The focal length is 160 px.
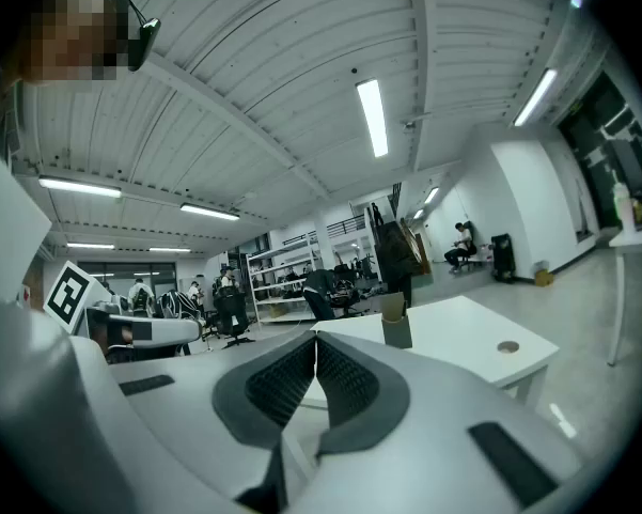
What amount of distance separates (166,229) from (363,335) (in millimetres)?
4854

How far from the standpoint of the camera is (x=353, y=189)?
350.7 cm

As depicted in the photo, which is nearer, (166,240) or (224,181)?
(224,181)

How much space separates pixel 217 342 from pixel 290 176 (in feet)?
12.418

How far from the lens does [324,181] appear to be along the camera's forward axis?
315.8 centimetres

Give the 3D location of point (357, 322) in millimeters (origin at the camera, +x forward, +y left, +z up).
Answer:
(806, -192, -342)

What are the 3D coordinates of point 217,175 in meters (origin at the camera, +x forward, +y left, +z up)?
(2.158, 1.668, 1.315)

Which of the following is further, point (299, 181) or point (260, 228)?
point (260, 228)

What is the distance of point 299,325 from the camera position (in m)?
3.355

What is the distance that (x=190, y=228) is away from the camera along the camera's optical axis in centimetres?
344.6

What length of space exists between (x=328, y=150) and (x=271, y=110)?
0.996 m

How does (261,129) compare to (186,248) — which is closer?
(261,129)

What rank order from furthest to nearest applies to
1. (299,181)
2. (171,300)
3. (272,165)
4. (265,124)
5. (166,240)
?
1. (166,240)
2. (299,181)
3. (272,165)
4. (265,124)
5. (171,300)

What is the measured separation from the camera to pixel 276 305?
389.6cm

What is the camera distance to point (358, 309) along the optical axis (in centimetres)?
341.4

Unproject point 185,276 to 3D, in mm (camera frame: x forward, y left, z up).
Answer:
(4119, 4241, -620)

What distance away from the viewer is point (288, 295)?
381.0 centimetres

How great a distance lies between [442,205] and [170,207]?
6811 millimetres

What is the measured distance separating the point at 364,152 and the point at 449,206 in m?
3.096

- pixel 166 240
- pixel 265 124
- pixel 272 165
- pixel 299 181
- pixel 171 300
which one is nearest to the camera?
pixel 171 300

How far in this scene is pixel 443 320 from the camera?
21.36 inches

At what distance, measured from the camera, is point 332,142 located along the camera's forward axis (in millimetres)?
2114

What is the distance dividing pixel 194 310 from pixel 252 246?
3.662 metres
